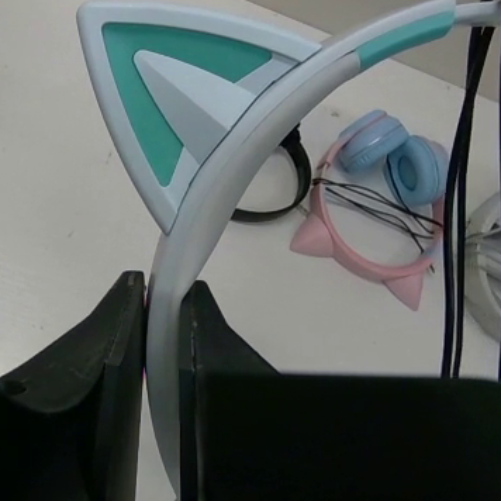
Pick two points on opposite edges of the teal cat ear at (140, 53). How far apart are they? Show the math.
True size ≈ 4.0 cm
Edges: (82, 5), (230, 129)
Size in pixels = √((230 − 82)² + (129 − 5)²) = 193 px
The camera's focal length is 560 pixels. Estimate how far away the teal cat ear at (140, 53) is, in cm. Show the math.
Distance = focal length × true size / size in pixels = 560 × 4.0 / 193 = 11.6 cm
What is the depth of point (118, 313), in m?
0.113
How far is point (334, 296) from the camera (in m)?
0.619
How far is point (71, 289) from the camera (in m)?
0.533
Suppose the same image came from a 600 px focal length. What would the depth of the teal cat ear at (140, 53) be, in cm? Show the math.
Distance = focal length × true size / size in pixels = 600 × 4.0 / 193 = 12.4 cm
